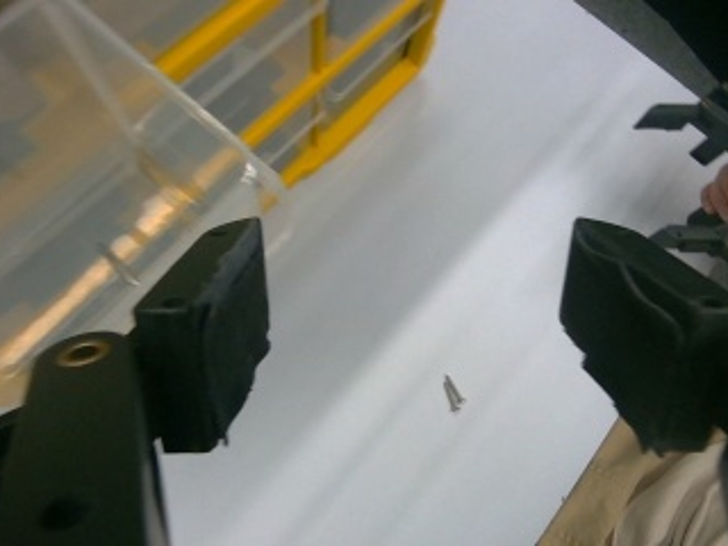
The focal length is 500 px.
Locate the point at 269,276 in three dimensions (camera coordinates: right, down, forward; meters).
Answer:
(-0.076, 0.003, 0.403)

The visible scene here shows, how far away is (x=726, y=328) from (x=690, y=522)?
52.0cm

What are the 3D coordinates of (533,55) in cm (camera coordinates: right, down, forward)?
(16.7, -21.5, 47.9)

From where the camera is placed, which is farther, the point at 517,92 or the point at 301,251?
the point at 517,92

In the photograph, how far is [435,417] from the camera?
1.283 ft

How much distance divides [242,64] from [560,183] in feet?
1.06

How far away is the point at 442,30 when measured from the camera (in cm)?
47.4

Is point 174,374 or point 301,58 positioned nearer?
point 174,374

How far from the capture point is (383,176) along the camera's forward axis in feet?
1.42

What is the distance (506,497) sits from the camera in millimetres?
381

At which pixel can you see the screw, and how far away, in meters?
(453, 394), 0.396 meters

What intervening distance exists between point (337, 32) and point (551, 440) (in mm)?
340

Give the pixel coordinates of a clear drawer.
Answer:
(71, 171)

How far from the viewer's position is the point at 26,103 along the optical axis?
5.34 inches

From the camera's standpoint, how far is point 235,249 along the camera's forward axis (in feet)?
0.30

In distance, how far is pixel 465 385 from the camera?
0.40m

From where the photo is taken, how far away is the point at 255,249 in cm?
9.7

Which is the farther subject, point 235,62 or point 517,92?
point 517,92

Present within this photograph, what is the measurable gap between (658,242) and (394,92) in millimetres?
246
